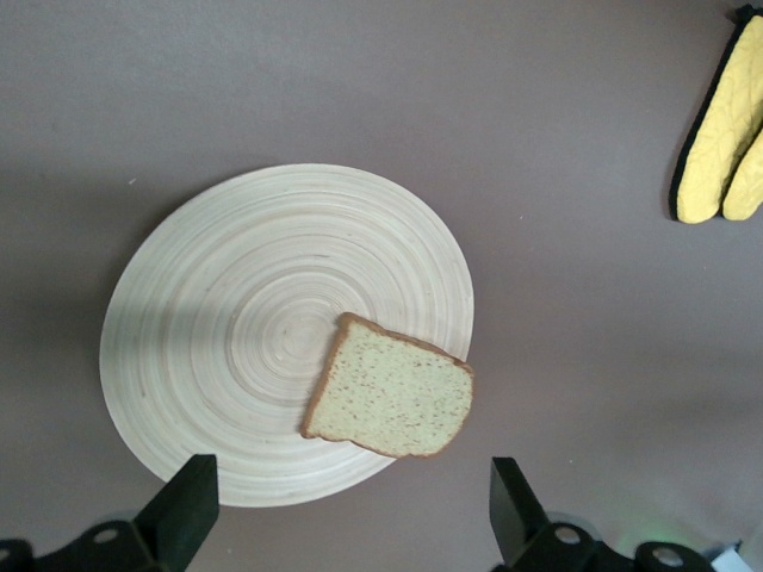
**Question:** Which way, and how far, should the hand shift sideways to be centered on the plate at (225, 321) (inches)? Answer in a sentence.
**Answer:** The off-center distance of the plate at (225, 321) from the gripper centerline is 4.5 inches to the left.

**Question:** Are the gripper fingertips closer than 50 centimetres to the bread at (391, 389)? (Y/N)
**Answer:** Y

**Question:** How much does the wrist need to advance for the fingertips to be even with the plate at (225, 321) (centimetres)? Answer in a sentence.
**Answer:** The plate at (225, 321) lies ahead of the gripper tips, along the gripper axis, by 19.8 centimetres.

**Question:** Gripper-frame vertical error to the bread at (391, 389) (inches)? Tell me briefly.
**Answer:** It's 1.8 inches down.

